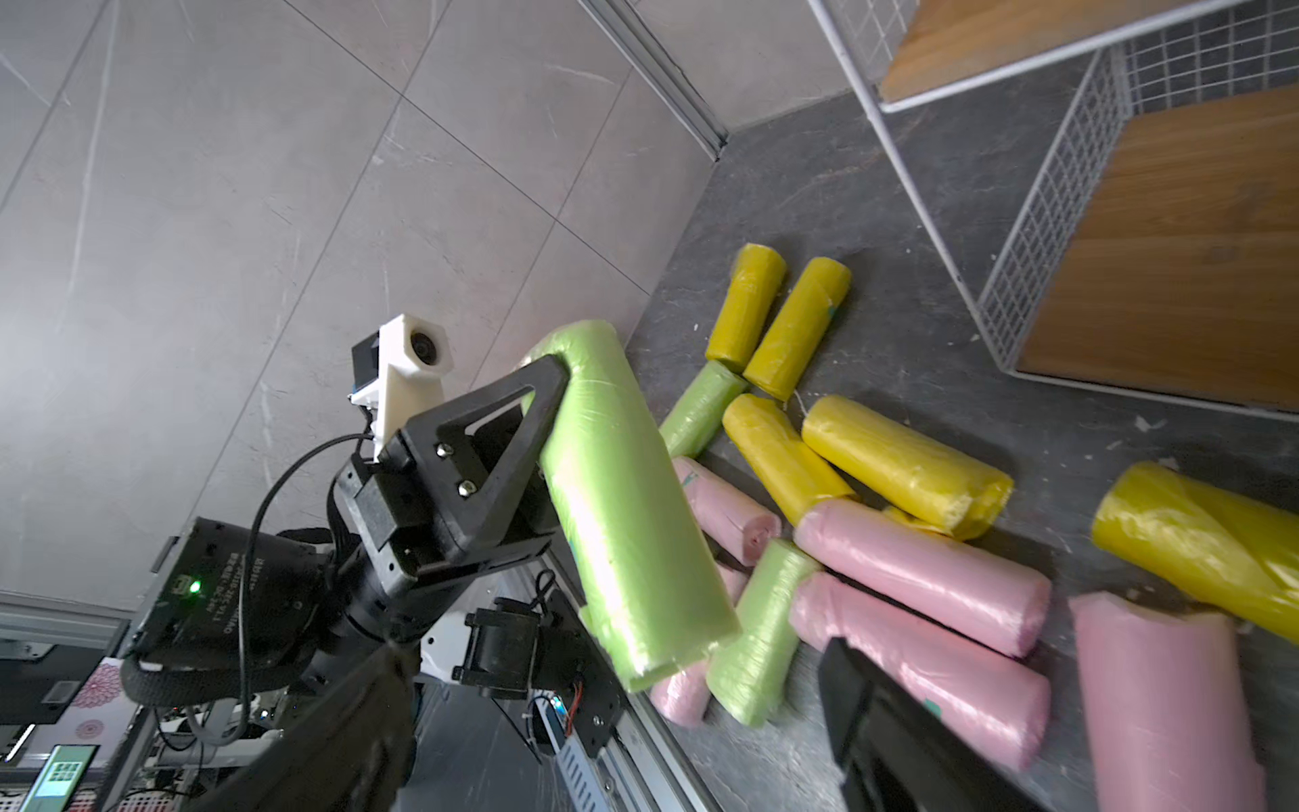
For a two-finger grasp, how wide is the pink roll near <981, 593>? 1.8 inches.
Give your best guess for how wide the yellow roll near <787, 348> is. 1.9 inches.
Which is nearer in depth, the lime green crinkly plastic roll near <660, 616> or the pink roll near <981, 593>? The lime green crinkly plastic roll.
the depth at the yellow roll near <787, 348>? 17.7 inches.
